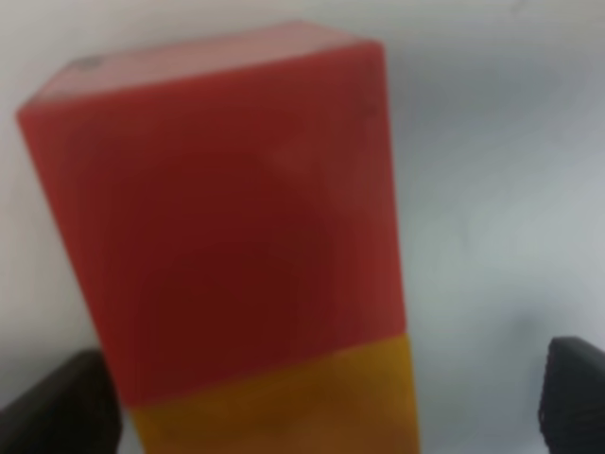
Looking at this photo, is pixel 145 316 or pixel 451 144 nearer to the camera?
pixel 145 316

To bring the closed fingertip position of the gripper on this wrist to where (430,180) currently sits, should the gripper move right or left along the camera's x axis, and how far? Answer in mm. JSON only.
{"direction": "right", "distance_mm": 22}

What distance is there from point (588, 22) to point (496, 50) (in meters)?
0.020

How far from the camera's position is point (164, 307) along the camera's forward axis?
3.39 inches

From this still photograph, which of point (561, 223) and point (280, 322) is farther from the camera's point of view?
point (561, 223)

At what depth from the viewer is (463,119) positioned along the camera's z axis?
11.4 centimetres

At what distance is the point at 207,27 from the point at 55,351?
2.78 inches

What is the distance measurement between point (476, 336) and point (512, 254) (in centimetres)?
2.2

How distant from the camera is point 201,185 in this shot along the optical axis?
8.0cm

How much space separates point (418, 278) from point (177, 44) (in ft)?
0.231

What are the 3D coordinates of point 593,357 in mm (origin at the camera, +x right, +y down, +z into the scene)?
(53, 23, 104)

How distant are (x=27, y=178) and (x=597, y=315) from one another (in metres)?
0.132

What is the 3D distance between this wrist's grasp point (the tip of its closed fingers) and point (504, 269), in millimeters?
49

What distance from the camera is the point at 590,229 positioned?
0.132m

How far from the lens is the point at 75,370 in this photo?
10.5 cm

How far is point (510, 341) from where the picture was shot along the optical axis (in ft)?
0.463

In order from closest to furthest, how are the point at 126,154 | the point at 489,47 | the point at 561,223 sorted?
1. the point at 126,154
2. the point at 489,47
3. the point at 561,223

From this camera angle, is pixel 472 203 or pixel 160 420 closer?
pixel 160 420

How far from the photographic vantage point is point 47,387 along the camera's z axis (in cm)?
9.8

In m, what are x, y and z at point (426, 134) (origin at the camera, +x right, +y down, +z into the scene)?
(0.025, -0.019, 0.114)

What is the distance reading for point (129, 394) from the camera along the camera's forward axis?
3.63 inches

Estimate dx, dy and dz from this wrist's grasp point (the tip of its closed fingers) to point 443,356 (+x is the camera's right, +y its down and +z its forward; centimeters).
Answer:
(3.0, 0.0, 1.9)

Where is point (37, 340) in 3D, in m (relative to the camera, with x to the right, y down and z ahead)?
(-0.052, 0.022, 0.115)

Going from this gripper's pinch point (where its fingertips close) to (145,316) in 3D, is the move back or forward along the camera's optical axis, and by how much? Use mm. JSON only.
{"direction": "back", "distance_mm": 34}

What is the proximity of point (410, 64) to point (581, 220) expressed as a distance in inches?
2.24

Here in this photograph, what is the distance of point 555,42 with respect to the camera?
11.2cm

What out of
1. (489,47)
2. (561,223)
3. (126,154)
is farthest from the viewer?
(561,223)
